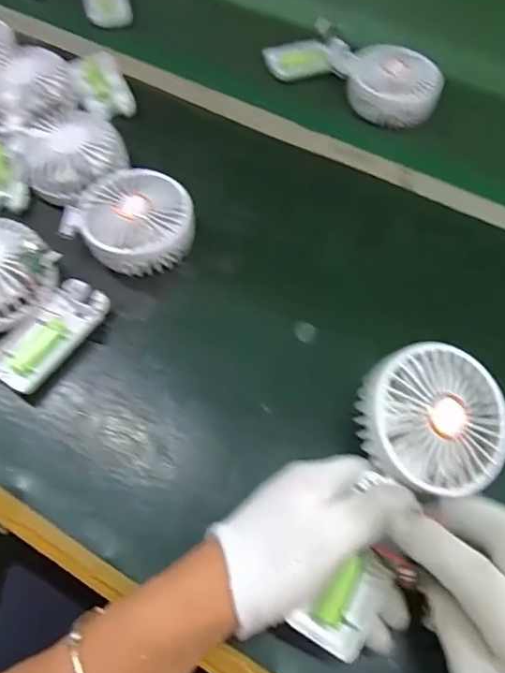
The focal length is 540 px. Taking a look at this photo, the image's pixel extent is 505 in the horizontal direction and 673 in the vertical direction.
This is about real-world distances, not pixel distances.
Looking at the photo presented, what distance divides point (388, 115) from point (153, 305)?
1.028 ft

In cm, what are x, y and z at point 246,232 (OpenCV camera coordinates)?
(-0.5, -9.1, 46.5)

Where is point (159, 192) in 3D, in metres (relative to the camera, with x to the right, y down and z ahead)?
(-0.076, -0.119, 0.435)

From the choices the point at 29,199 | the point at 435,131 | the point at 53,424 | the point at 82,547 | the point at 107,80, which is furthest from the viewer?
the point at 435,131

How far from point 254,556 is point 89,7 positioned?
0.630 m

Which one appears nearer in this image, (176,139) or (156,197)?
(156,197)

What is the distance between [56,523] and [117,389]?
9.9cm

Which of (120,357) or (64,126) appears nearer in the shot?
(120,357)

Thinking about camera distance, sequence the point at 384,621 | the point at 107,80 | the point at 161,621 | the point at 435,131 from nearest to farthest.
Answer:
the point at 161,621, the point at 384,621, the point at 107,80, the point at 435,131

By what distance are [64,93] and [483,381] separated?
1.502 ft

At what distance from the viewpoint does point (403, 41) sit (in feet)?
2.643

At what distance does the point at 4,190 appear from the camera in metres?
0.484

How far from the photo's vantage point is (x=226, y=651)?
12.60 inches

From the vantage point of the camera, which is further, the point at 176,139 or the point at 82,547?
the point at 176,139

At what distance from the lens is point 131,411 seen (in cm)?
40.0

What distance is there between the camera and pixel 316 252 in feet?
1.510

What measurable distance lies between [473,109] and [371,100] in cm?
17.0

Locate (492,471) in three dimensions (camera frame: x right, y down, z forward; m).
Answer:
(0.142, 0.080, 0.321)

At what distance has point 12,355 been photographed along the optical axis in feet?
1.325

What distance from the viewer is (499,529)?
0.270 metres

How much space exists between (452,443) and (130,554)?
21.4cm

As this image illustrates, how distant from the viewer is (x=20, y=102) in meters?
0.495

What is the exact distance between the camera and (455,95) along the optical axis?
0.626m
